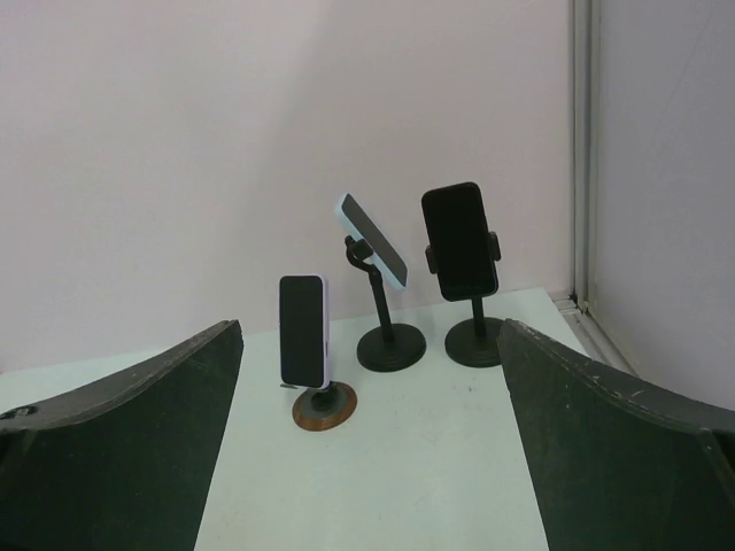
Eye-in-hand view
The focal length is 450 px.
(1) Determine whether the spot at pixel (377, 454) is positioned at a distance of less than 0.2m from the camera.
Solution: No.
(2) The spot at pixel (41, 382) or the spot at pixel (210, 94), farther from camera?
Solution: The spot at pixel (41, 382).
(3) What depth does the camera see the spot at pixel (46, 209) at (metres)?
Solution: 0.760m.
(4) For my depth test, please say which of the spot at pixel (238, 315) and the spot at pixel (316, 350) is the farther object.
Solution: The spot at pixel (238, 315).
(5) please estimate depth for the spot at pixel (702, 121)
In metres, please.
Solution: 0.434m.
